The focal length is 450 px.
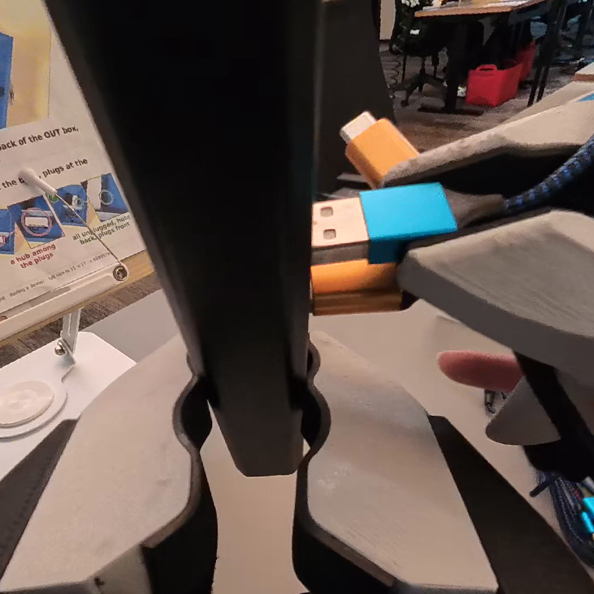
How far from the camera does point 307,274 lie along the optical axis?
0.07m

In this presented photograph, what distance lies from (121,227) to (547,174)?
0.34m

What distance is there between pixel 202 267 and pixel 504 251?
46 millimetres

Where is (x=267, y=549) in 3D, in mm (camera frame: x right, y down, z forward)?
(-21, 177, 293)

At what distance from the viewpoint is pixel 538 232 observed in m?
0.07

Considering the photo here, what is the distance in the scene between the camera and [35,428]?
0.39 meters

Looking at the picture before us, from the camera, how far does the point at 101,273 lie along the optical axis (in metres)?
0.35

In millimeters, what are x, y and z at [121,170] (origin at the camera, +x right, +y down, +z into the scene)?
(-20, -14, 53)

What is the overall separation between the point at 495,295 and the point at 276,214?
3.8cm

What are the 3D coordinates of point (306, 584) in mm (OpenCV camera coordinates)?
(2, 49, 70)

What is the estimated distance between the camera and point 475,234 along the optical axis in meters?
0.08

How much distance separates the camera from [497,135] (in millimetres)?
88

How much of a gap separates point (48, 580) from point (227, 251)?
5.2 centimetres

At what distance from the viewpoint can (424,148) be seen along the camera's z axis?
142.06 inches

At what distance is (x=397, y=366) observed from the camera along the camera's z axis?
0.46 metres

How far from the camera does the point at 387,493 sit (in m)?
0.07
